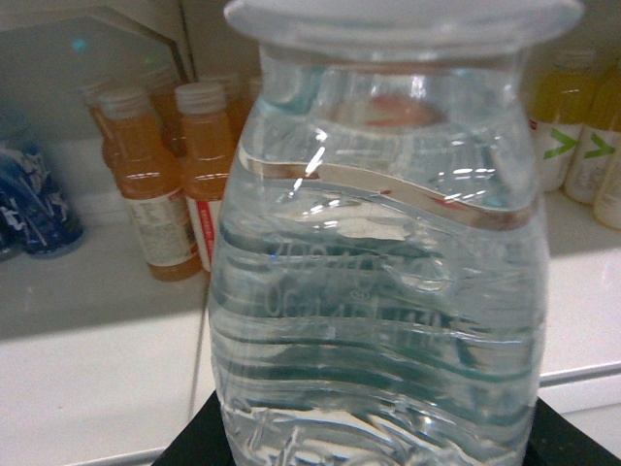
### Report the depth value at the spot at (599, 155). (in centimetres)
approximately 47.5 cm

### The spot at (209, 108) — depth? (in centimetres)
approximately 31.4 cm

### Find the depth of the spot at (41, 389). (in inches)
approximately 12.5 in

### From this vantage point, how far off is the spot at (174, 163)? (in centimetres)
approximately 37.0 cm

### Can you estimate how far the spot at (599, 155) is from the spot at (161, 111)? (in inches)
approximately 20.2 in

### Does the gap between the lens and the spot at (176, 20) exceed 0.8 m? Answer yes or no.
no

